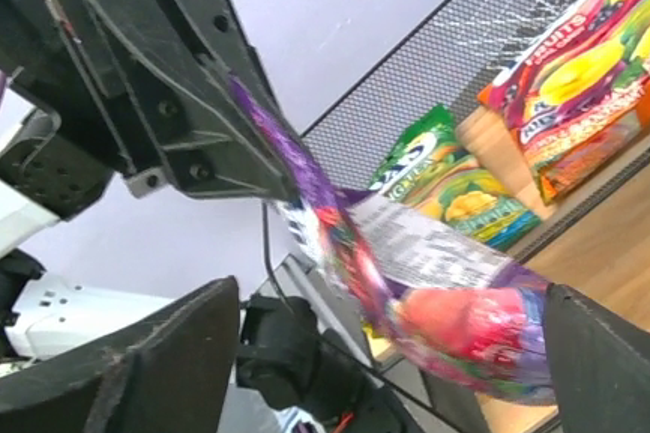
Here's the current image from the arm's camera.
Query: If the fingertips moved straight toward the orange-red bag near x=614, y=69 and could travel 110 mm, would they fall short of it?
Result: yes
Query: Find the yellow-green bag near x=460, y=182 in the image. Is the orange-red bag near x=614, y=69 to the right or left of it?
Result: right
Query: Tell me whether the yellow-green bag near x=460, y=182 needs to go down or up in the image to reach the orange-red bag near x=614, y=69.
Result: up
